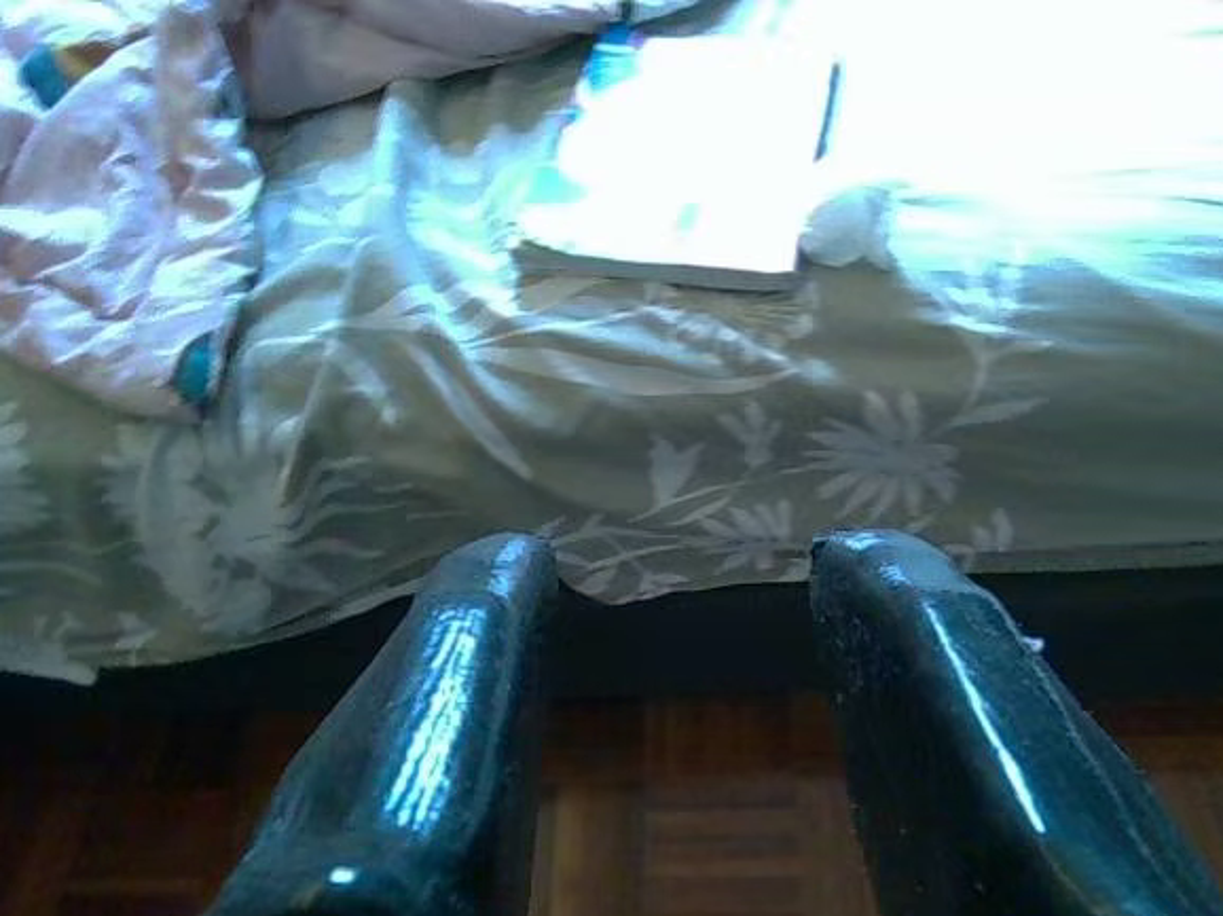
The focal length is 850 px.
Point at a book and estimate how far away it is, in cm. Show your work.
Location: (673, 174)
Opposite edges: (554, 145), (811, 169)
Apparent size = √((811 − 554)² + (169 − 145)²) = 258 px
Real size ≈ 14.9 cm
Distance from the camera = focal length × real size ÷ apparent size = 850 × 14.9 ÷ 258 = 49.1 cm
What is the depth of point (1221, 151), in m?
0.448
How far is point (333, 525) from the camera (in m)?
0.499
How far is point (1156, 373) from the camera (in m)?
0.430
